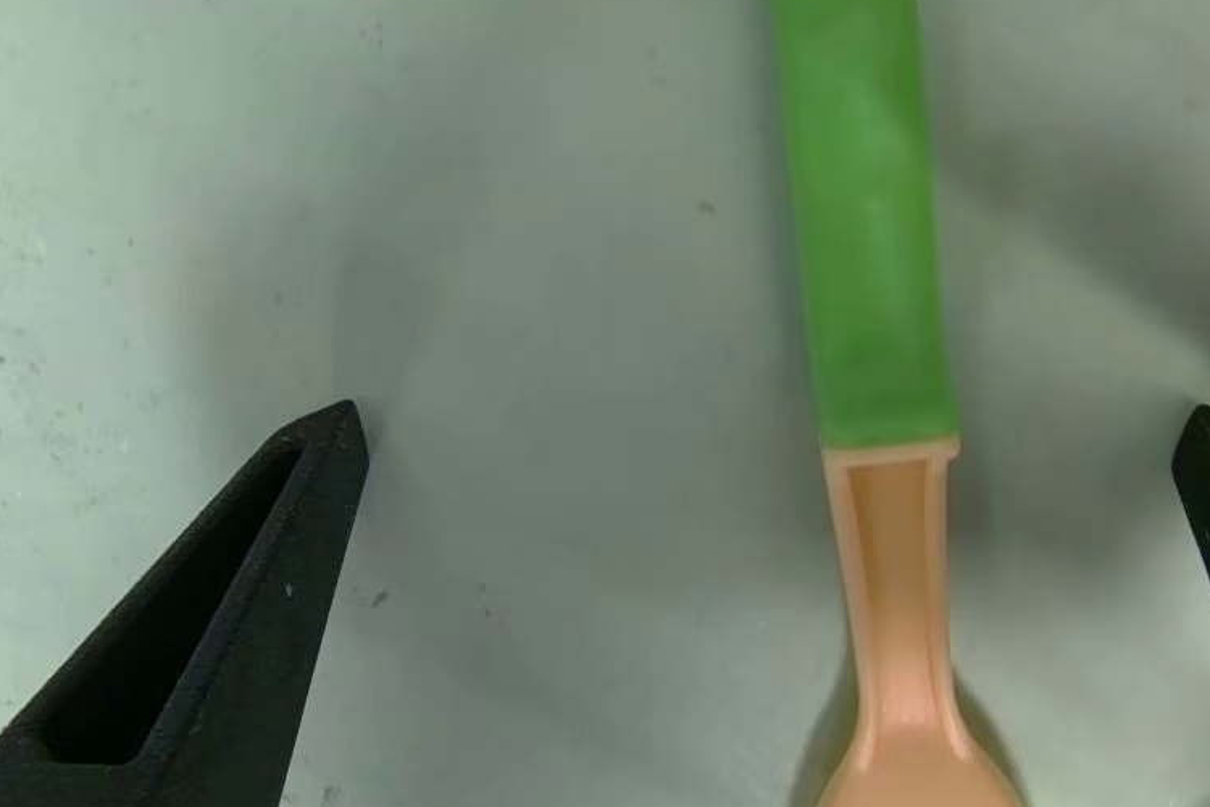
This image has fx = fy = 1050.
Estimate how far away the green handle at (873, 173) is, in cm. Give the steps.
Physical span ≈ 1.4 cm
Opposite edges: (791, 182), (929, 168)
Span in the image = √((929 − 791)² + (182 − 168)²) = 139 px
Distance = focal length × physical span ÷ span in the image = 1050 × 1.4 ÷ 139 = 10.6 cm
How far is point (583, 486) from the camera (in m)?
0.125
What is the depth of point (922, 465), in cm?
11.4
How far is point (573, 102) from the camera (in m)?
0.110
